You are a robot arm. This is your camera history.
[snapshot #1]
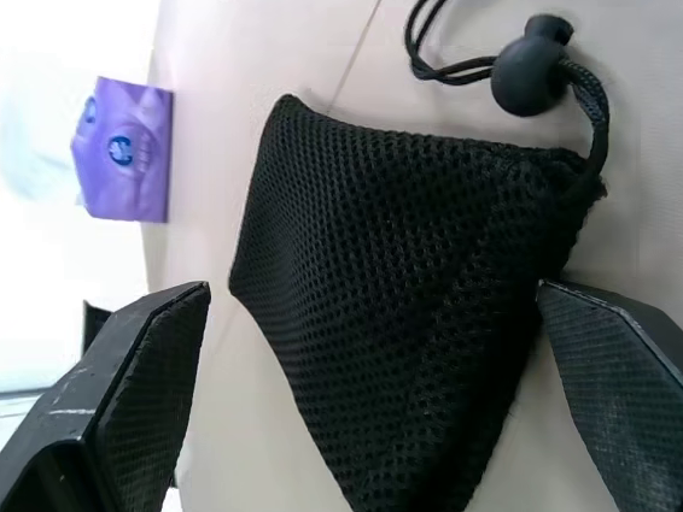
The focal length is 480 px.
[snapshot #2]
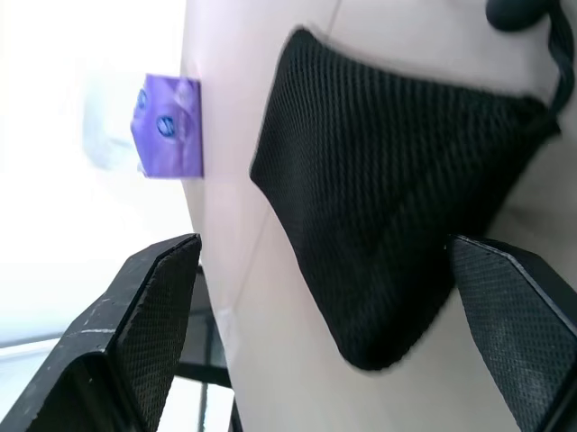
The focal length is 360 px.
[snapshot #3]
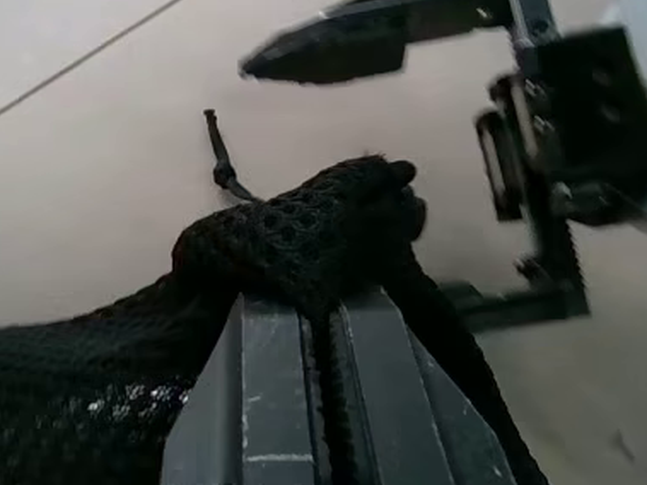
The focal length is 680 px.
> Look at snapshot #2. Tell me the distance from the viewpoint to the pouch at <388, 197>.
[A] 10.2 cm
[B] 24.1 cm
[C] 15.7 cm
A
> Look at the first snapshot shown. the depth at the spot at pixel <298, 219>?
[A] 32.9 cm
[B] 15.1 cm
B
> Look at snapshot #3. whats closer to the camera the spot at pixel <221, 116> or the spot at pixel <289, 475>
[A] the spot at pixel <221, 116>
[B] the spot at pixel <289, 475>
B
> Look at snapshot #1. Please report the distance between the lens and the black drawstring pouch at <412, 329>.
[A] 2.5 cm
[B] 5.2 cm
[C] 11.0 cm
C
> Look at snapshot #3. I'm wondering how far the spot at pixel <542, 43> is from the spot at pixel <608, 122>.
2.3 cm
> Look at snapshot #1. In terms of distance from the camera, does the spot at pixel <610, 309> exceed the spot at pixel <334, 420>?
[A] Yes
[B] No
B
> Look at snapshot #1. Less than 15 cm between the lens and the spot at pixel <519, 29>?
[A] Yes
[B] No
A
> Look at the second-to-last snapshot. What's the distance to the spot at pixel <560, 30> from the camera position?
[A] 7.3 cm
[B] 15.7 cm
A
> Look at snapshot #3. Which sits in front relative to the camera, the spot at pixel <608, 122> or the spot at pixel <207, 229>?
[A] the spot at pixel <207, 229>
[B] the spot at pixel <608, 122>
A
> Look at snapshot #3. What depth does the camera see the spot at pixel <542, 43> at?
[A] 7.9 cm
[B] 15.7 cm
B
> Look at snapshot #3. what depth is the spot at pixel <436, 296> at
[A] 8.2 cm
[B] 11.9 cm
B
